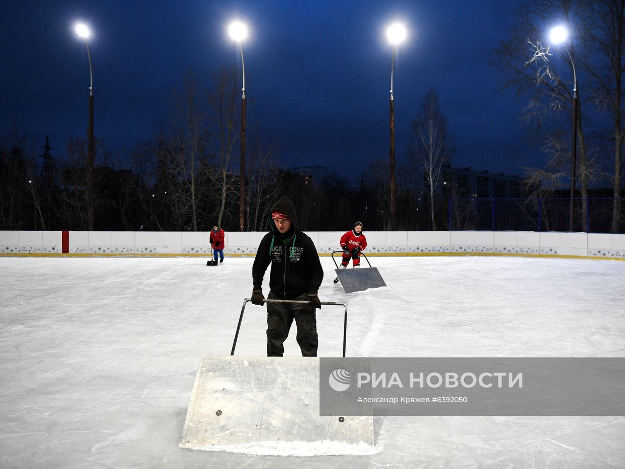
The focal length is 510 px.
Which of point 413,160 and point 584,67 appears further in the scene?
point 413,160

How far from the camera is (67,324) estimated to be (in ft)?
26.0

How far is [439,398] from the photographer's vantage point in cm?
473

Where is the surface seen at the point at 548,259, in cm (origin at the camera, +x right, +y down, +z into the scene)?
(934, 99, 1993)

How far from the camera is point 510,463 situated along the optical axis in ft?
11.3

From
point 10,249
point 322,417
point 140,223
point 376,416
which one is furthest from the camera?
point 140,223

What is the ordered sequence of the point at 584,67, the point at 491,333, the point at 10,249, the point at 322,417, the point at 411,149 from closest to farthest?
the point at 322,417 < the point at 491,333 < the point at 10,249 < the point at 584,67 < the point at 411,149

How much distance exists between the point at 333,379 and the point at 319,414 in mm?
256

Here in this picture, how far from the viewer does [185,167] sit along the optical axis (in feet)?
108

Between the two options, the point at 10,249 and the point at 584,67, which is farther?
the point at 584,67

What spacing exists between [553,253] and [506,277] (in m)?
8.05

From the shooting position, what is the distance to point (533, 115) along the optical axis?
26.0 metres

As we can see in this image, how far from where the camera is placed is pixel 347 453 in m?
3.50

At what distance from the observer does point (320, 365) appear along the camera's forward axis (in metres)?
3.66

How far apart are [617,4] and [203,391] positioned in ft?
92.8

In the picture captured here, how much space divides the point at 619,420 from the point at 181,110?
31.3 m

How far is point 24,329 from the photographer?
24.8 ft

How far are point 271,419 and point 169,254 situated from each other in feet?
58.4

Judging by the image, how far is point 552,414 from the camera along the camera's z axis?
4.30 metres

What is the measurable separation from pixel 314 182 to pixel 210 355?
58.3 metres

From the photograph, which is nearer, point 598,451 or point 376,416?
point 598,451

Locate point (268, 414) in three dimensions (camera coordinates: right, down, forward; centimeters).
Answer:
(-31, 126, 357)

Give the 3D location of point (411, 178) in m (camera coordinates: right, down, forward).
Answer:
(9.98, -5.63, 51.18)
